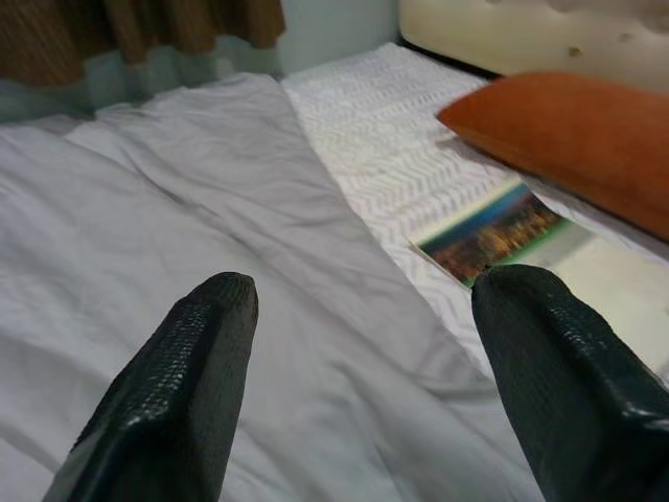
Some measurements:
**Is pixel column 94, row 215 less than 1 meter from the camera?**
yes

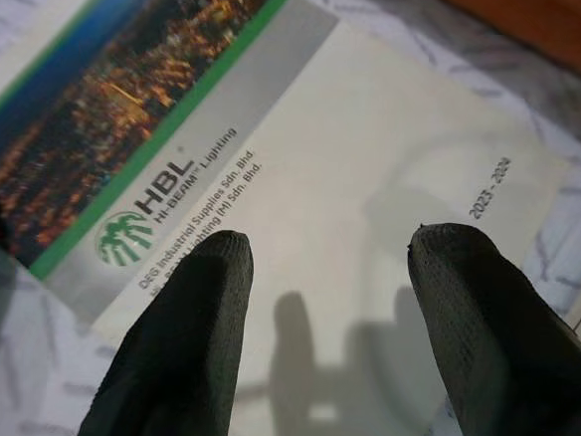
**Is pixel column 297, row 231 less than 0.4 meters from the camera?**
yes

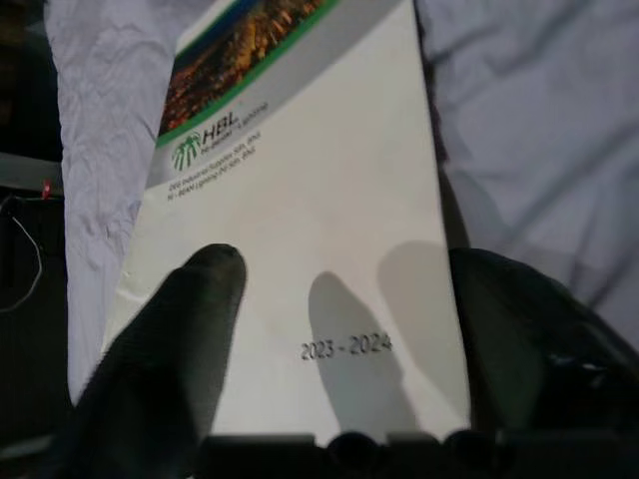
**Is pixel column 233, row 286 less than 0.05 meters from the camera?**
no

